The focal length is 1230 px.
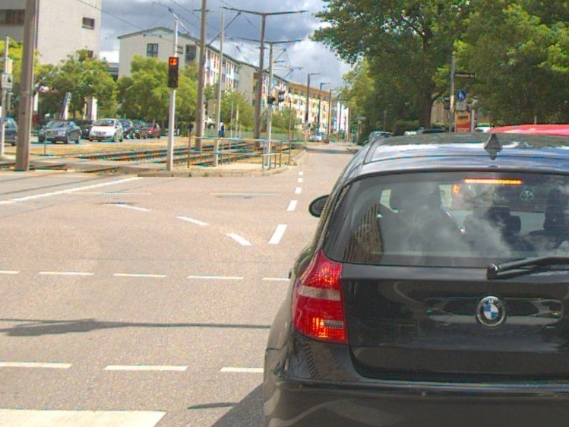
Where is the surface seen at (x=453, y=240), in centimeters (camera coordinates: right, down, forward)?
(67, 10, 482)

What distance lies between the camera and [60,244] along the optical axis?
14.6 metres

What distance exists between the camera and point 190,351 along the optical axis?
8142 mm

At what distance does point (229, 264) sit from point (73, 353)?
477 cm

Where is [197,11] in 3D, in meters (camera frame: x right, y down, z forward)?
(-4.46, -9.87, 63.31)

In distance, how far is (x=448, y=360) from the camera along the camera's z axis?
408 cm

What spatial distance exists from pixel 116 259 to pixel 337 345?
9038 mm

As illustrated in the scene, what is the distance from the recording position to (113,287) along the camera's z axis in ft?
36.1

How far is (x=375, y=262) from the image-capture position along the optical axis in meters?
4.30

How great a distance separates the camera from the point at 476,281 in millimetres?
3985

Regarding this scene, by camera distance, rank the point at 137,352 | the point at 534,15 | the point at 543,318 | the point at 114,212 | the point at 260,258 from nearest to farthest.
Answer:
the point at 543,318 → the point at 137,352 → the point at 260,258 → the point at 114,212 → the point at 534,15

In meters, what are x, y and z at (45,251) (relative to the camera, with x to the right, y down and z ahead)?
(-2.54, 0.38, 13.62)

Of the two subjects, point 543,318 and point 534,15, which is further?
point 534,15

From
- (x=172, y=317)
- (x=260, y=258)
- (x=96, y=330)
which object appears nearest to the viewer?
(x=96, y=330)

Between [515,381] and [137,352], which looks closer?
[515,381]

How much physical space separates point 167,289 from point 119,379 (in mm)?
3547

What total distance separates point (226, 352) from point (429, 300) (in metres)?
4.11

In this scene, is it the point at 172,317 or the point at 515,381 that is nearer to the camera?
the point at 515,381

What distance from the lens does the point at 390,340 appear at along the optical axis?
4.08m

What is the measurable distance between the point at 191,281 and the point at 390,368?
727 centimetres

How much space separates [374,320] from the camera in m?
4.26

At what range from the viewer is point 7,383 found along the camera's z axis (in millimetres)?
7218

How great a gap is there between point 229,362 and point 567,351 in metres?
3.97
